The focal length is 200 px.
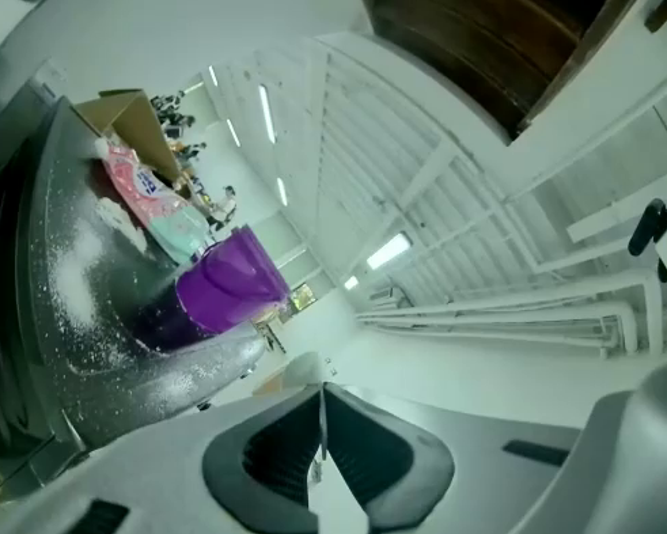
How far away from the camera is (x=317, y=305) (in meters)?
5.56

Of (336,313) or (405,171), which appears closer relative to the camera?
(405,171)

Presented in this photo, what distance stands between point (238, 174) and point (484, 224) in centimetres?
608.1

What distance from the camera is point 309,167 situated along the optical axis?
147.41 inches

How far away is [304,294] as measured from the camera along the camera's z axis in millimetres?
5595

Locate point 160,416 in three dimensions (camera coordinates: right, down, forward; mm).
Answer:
(-148, 129, 116)

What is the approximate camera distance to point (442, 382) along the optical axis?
5.705ft

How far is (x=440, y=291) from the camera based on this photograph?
2536 millimetres

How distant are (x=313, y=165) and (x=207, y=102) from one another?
4188 millimetres

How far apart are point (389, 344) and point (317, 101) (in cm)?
396.6

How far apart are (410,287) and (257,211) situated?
4588 millimetres

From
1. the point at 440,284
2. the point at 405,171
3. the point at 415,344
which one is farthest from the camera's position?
the point at 415,344

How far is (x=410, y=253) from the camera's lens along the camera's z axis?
7.999 ft

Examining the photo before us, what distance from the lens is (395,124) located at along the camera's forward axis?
1.73m

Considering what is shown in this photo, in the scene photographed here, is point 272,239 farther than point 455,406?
Yes

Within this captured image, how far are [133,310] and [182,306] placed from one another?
115 millimetres

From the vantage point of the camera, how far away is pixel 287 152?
162.84 inches

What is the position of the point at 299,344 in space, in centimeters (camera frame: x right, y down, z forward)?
(-90.1, 209.7, 525.4)

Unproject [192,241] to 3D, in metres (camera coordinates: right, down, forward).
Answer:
(-0.267, -0.053, 0.339)

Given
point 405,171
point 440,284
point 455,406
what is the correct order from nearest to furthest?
point 455,406 < point 405,171 < point 440,284

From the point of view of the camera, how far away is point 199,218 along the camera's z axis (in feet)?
1.34

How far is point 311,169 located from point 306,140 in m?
0.58

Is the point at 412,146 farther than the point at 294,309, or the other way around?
the point at 294,309
